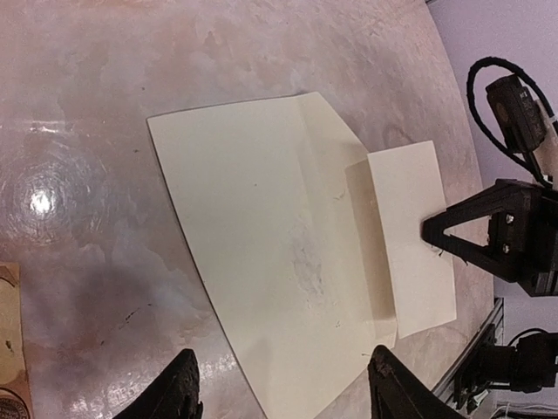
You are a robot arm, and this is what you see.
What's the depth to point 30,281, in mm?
103 mm
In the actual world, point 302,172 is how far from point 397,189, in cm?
7 cm
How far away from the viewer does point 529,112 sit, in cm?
15 cm
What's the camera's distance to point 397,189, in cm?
20 cm
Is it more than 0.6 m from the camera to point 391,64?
nope
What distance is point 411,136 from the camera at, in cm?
33 cm
